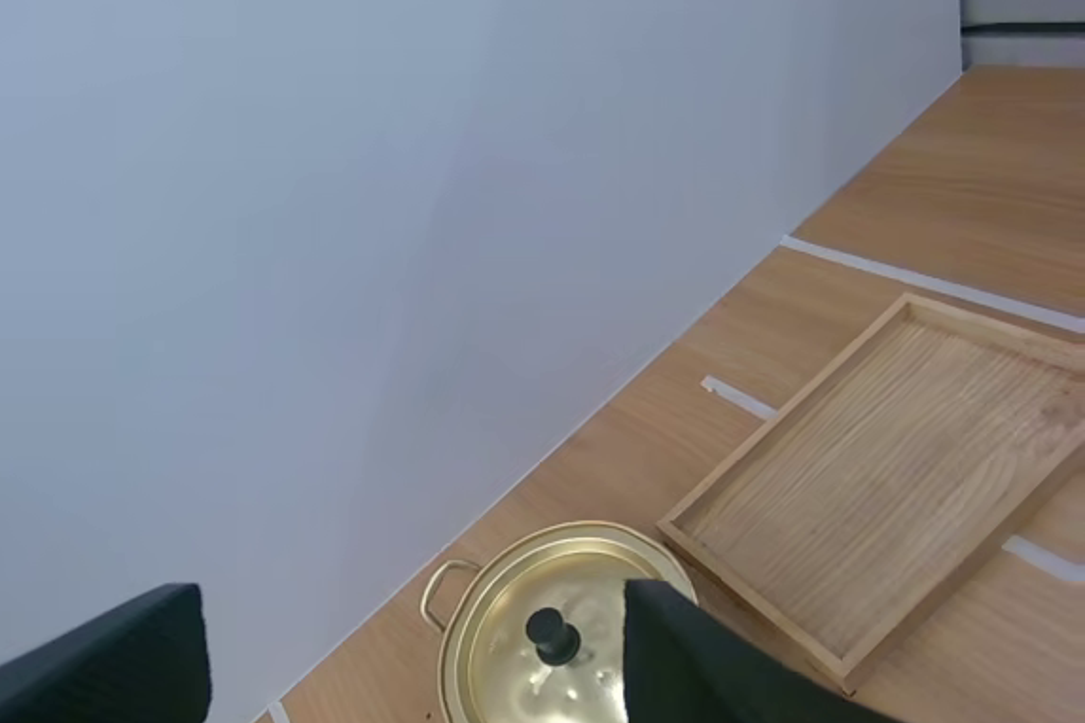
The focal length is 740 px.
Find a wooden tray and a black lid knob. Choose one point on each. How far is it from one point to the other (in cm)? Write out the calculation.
Wooden tray: at (868, 500), depth ≈ 47.6 cm
Black lid knob: at (557, 638), depth ≈ 41.9 cm
Gap in the image plane ≈ 21.9 cm
Depth gap = 47.6 - 41.9 = 5.7 cm
Total distance = sqrt(gap in the image plane^2 + depth gap^2) = sqrt(21.9^2 + 5.7^2) = 22.6 cm
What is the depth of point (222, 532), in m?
0.519
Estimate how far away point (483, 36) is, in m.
0.458
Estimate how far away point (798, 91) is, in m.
0.614
